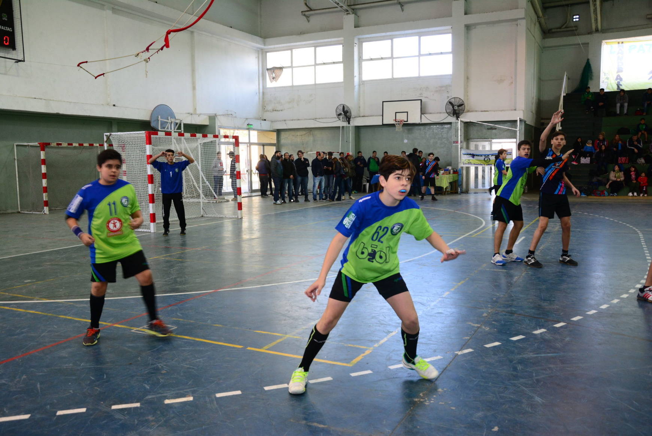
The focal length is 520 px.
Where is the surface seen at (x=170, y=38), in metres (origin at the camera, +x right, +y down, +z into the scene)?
(-6.77, -7.80, 22.58)

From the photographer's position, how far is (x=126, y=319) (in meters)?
5.43

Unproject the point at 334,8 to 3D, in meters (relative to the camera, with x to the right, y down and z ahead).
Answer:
(0.45, -10.94, 27.14)

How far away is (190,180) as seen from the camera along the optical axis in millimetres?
17703

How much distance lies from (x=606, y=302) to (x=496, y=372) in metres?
2.65

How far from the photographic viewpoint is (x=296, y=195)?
69.2ft

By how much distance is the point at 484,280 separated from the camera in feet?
22.6

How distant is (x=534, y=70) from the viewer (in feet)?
87.7

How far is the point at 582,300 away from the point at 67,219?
5.44 metres

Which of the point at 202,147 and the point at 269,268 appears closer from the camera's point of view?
the point at 269,268

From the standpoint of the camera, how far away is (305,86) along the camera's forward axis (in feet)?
93.5

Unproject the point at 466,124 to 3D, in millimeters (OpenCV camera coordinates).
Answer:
(6903, -4574, 25547)

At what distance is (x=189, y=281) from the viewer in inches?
280

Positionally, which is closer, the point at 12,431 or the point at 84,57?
the point at 12,431

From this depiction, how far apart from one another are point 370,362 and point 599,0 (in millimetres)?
26031

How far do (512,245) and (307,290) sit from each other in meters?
5.60

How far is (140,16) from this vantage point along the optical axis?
21.4 meters

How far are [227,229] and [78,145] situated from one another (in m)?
9.87

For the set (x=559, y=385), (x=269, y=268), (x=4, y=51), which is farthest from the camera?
(x=4, y=51)

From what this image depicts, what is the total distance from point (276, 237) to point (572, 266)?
584 centimetres

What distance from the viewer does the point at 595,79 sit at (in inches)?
1085

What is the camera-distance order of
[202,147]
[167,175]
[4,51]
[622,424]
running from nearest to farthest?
1. [622,424]
2. [167,175]
3. [4,51]
4. [202,147]

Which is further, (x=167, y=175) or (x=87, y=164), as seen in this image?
(x=87, y=164)
